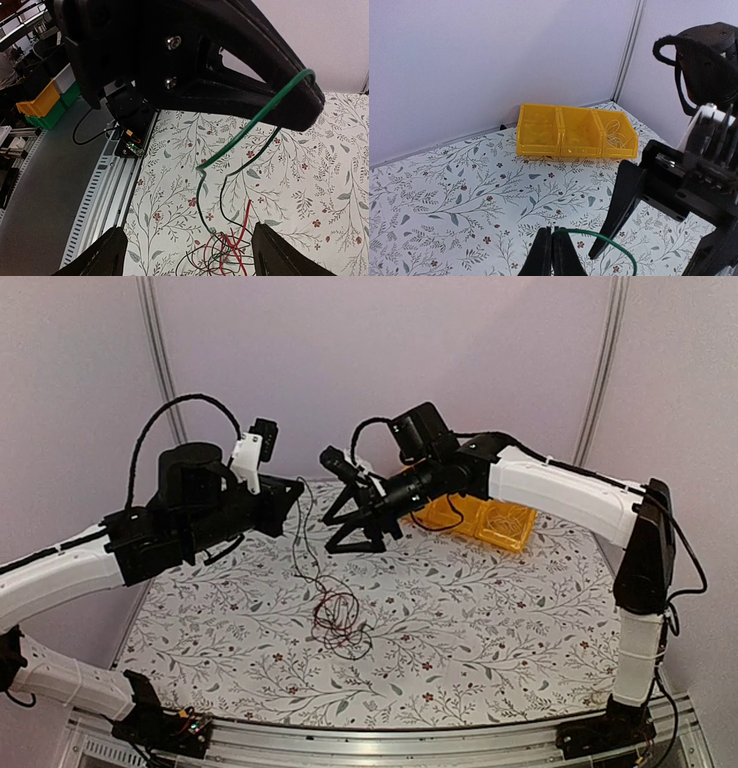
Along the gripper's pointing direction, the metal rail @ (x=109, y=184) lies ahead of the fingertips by 283 millimetres.
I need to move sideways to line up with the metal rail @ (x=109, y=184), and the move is 179 millimetres left.
